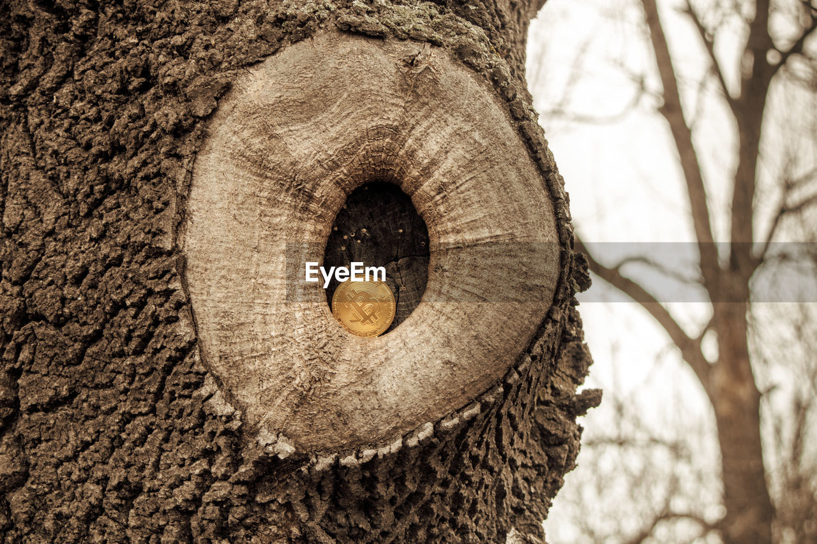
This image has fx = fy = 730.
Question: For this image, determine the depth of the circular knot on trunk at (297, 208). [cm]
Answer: 43.4cm

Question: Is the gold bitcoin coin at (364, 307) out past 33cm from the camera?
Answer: yes

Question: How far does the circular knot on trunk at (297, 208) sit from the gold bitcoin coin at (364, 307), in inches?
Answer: 3.2in

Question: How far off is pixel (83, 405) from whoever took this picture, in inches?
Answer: 17.3in

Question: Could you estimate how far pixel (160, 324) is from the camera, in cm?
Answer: 42.9cm

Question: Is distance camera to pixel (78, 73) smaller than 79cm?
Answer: yes

